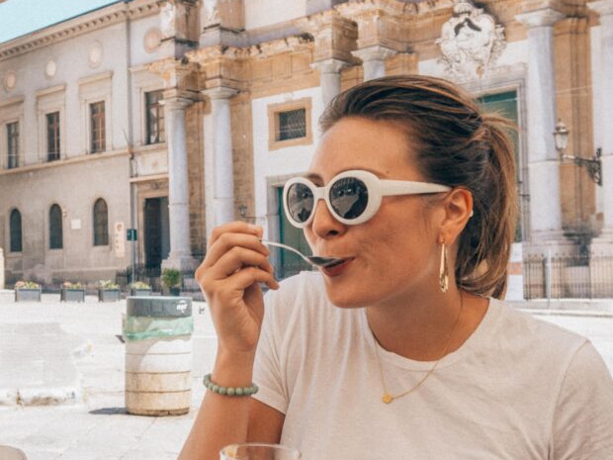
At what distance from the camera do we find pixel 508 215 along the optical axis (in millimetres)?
1965

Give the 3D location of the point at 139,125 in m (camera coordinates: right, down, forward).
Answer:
(-6.22, -3.88, 31.64)

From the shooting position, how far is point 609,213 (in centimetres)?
1775

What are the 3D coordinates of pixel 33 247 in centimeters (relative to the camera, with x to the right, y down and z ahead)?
(-1154, 75, 3525)

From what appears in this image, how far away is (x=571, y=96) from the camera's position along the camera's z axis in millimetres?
19344

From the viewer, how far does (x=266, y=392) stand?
1.78 metres

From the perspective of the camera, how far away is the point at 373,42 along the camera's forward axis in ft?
70.4

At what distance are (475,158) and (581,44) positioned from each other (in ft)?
62.1

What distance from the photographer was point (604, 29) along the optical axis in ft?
59.2

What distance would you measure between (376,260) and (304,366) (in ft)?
1.07

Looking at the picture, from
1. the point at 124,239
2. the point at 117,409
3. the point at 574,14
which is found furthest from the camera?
the point at 124,239

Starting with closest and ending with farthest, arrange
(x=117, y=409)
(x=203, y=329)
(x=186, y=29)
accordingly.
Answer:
1. (x=117, y=409)
2. (x=203, y=329)
3. (x=186, y=29)

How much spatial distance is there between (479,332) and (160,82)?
3051 cm

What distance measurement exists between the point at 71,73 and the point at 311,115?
14.4 metres

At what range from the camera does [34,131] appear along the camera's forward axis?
117ft

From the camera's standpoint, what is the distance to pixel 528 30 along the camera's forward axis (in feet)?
63.4

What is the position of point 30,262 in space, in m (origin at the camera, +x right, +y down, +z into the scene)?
(-11.66, 1.38, 35.20)

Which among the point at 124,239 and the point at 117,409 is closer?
the point at 117,409

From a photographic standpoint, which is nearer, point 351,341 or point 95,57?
point 351,341

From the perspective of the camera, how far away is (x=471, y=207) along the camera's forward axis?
5.94 feet

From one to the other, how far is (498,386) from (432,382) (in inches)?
4.9

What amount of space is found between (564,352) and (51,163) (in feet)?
113

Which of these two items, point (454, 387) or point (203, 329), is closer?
point (454, 387)
